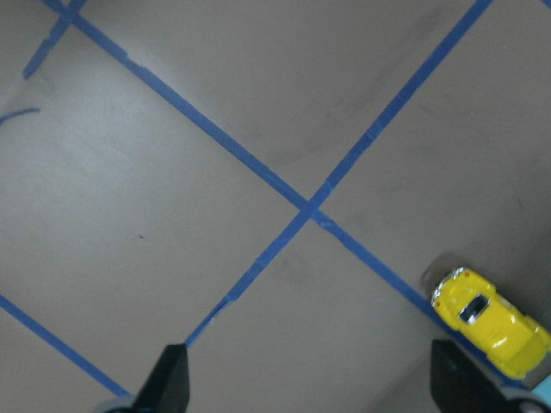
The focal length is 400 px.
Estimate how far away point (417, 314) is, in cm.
34.4
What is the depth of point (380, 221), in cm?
33.1
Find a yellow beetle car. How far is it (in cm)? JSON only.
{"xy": [515, 343], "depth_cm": 30.8}
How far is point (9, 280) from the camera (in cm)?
35.2
